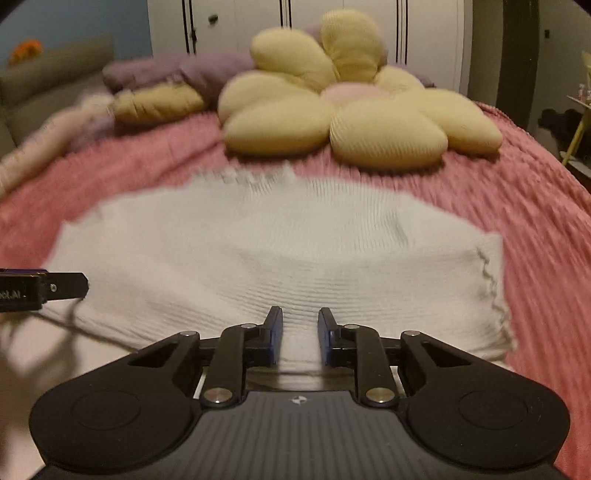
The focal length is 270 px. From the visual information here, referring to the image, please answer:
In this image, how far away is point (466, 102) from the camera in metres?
0.408

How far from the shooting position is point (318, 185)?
0.888ft

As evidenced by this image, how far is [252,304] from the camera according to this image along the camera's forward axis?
0.151 m

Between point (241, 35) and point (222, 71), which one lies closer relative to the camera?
point (222, 71)

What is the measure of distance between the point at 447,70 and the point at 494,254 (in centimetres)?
197.0

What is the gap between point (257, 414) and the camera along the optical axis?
0.051m

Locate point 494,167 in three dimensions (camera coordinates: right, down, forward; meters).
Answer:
(0.266, -0.113, 0.295)

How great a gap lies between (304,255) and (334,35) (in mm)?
521

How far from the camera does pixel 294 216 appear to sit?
23.4cm

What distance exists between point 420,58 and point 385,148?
5.889 ft

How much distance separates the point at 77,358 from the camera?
130mm

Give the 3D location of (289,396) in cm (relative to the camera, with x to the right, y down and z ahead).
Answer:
(-0.2, 3.4, 5.7)

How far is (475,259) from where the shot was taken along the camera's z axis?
16.2cm

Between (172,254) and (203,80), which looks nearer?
(172,254)

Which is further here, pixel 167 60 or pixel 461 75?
pixel 461 75

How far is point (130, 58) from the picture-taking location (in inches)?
59.58

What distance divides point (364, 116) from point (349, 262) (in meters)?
0.220

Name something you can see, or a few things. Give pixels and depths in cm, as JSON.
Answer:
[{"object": "bedspread", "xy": [535, 221], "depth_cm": 20.9}, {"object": "cushion", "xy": [351, 107], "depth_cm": 33.9}]
